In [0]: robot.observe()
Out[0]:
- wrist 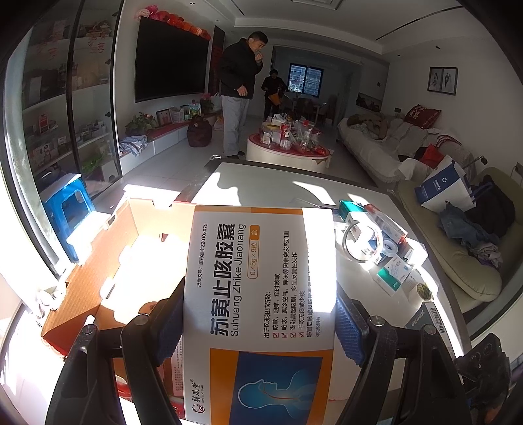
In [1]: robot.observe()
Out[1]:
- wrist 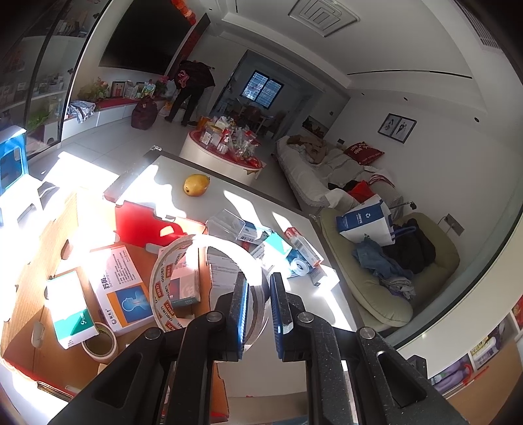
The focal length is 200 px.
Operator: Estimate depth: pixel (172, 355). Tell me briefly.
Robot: The camera is 0.060 meters from pixel (172, 355).
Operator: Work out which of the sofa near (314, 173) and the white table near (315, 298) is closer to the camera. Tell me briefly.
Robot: The closer one is the white table.
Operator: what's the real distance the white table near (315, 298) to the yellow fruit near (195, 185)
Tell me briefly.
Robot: 0.426 meters
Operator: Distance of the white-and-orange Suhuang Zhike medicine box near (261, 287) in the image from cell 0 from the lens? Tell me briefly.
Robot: It's roughly 0.091 meters from the lens.
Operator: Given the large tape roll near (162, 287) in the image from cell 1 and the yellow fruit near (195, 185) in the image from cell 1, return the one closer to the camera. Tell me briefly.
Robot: Pretty sure it's the large tape roll.
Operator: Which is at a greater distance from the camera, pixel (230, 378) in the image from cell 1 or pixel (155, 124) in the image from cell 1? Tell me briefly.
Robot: Pixel (155, 124) in the image from cell 1 sits farther back.
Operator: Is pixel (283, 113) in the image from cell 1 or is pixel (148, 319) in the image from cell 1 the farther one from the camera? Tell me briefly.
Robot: Looks like pixel (283, 113) in the image from cell 1.
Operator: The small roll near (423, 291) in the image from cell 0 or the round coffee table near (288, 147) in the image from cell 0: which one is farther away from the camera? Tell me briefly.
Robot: The round coffee table is further away.
